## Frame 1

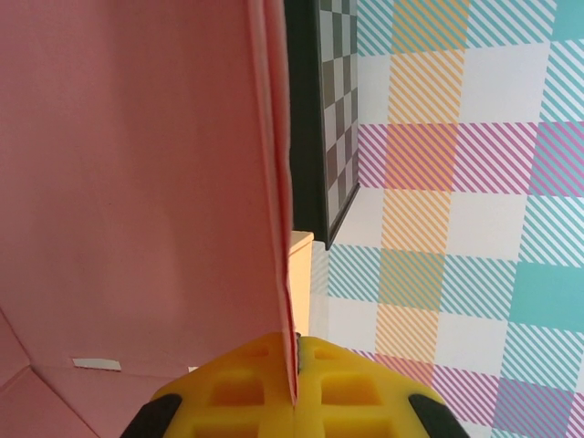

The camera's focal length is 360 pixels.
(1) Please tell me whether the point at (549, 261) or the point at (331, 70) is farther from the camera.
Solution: The point at (549, 261)
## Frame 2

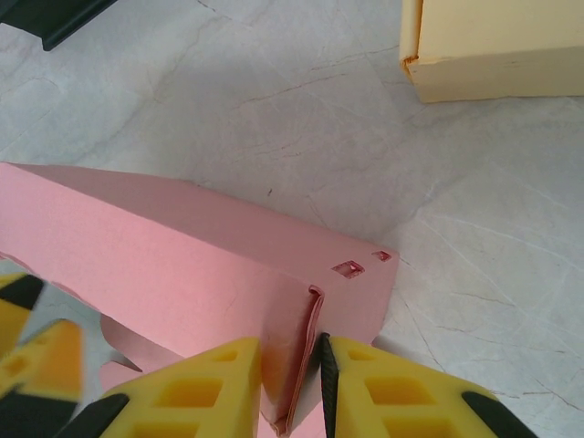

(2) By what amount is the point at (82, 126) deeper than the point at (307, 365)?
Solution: 19.9 centimeters
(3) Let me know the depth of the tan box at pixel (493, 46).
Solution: 11.5 centimeters
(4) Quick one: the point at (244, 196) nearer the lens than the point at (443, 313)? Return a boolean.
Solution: False
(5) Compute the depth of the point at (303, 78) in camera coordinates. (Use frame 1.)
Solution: 30.4 centimeters
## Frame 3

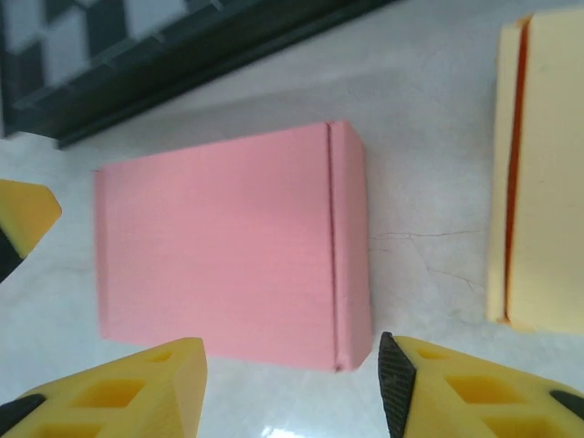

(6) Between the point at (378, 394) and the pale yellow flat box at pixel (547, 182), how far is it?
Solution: 12.4 centimeters
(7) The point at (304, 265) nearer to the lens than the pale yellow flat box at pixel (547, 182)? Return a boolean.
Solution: False
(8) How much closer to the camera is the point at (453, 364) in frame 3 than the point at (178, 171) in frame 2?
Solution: 16.6 centimeters
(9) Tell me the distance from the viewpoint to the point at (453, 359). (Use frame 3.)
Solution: 7.4 centimeters
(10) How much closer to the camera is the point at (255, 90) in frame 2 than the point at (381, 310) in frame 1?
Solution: 33.9 centimeters
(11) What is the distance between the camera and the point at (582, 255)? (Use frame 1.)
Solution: 43.8 centimeters
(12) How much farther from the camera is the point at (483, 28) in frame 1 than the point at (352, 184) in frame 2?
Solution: 23.8 centimeters
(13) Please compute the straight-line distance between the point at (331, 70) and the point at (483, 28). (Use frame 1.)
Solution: 22.4 centimeters
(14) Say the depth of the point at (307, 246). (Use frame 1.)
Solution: 29.8 centimeters
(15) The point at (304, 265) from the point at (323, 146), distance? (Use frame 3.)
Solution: 5.0 centimeters
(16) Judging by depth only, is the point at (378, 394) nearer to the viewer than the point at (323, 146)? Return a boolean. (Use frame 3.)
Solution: False
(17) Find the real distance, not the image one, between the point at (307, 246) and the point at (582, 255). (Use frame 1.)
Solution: 37.4 centimeters
